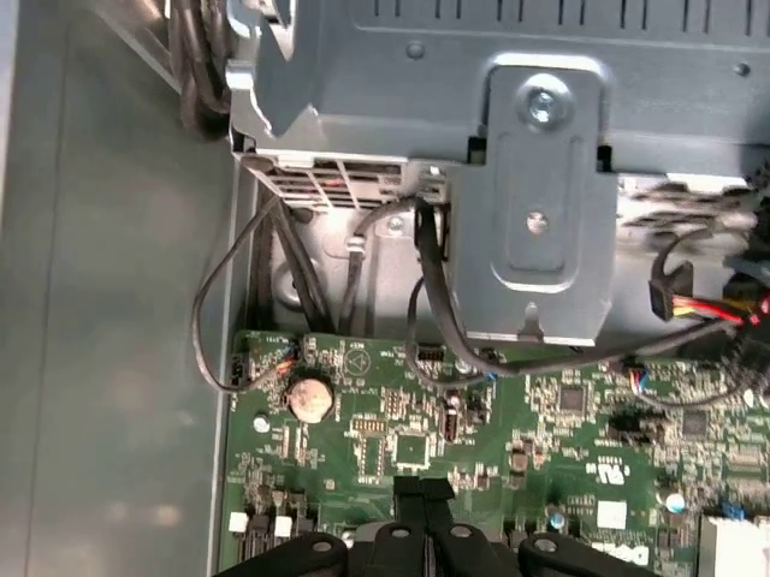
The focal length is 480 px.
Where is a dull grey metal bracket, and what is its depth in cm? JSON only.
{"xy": [533, 210], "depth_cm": 14.4}
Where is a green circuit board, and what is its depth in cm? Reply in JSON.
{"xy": [527, 447], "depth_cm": 22.3}
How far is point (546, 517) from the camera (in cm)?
22.1
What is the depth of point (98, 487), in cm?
13.4
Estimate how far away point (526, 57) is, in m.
0.145
